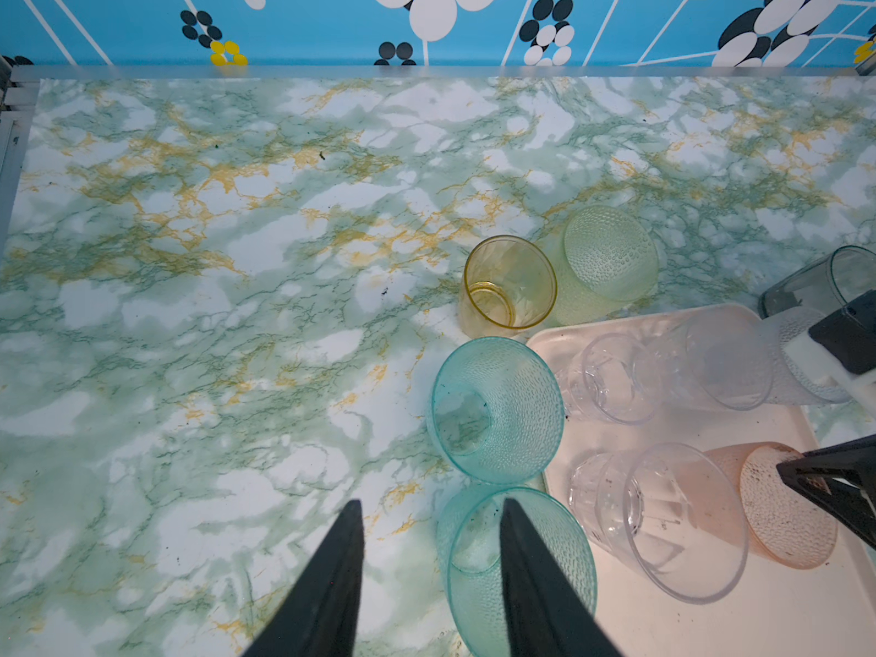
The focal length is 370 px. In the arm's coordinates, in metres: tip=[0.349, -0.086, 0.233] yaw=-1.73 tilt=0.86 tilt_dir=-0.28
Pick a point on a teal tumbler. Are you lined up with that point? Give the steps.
Teal tumbler: at (467, 420)
Going straight down, the gripper lands at: (389, 483)
Offset right in the picture ≈ 0.066 m
Offset up in the picture ≈ 0.046 m
Picture right, in the arm's axes = (cos(yaw), sin(yaw)) = (cos(-1.73), sin(-1.73)) = (-0.159, -0.987)
Picture up, in the arm's axes = (-sin(yaw), cos(yaw)) = (0.987, -0.159)
Move = offset right × picture right + offset up × picture up = 0.066 × (-0.159, -0.987) + 0.046 × (0.987, -0.159) = (0.035, -0.072) m
Goal = tip + move = (0.349, -0.086) + (0.035, -0.072) = (0.384, -0.158) m
Distance to move = √(0.035² + (-0.072)²) = 0.080 m
Lined up (within 0.02 m)? 0.080 ≥ 0.02, so no
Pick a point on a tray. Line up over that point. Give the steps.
Tray: at (820, 613)
Going straight down, the gripper lands at: (389, 483)
Offset right in the picture ≈ 0.356 m
Offset up in the picture ≈ -0.100 m
Picture right, in the arm's axes = (cos(yaw), sin(yaw)) = (cos(-1.73), sin(-1.73)) = (-0.159, -0.987)
Picture up, in the arm's axes = (-sin(yaw), cos(yaw)) = (0.987, -0.159)
Move = offset right × picture right + offset up × picture up = 0.356 × (-0.159, -0.987) + (-0.100) × (0.987, -0.159) = (-0.155, -0.335) m
Goal = tip + move = (0.349, -0.086) + (-0.155, -0.335) = (0.194, -0.421) m
Distance to move = √((-0.155)² + (-0.335)²) = 0.369 m
Lined up before moving (within 0.02 m)? 0.369 ≥ 0.02, so no
